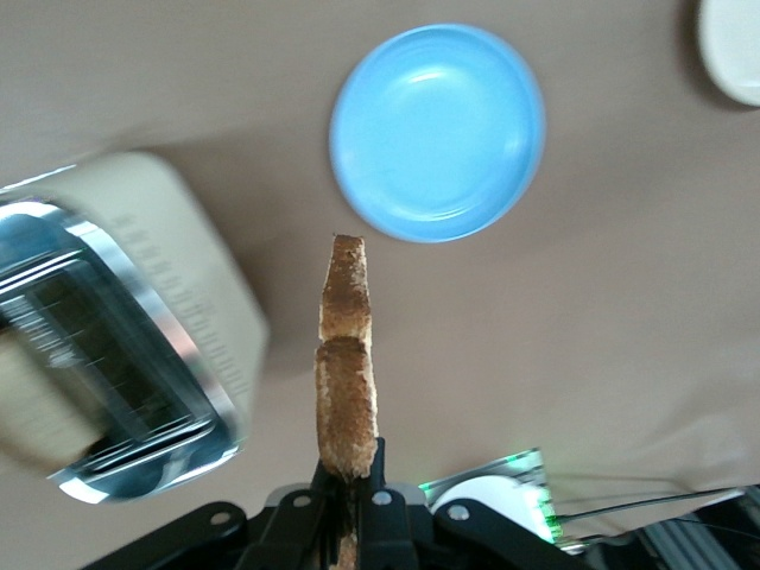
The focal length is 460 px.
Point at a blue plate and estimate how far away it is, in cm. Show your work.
Pixel: (436, 130)
Edge pixels: (437, 25), (437, 241)
Apparent size = 241 - 25 = 216 px
True size: about 19.9 cm
Distance from the camera = focal length * true size / apparent size = 460 * 19.9 / 216 = 42.4 cm
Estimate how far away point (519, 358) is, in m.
0.58
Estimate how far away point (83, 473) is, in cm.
35.3
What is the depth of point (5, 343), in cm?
30.6
